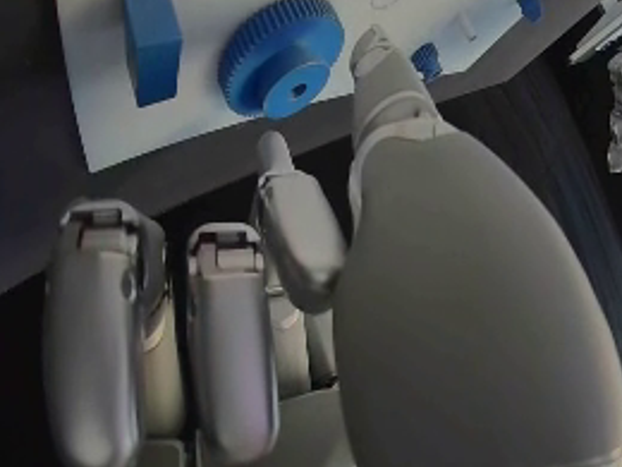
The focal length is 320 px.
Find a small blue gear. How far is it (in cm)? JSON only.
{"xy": [278, 61], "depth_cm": 12.3}
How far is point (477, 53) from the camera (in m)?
0.348
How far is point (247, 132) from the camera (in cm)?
21.1
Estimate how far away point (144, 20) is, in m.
0.065
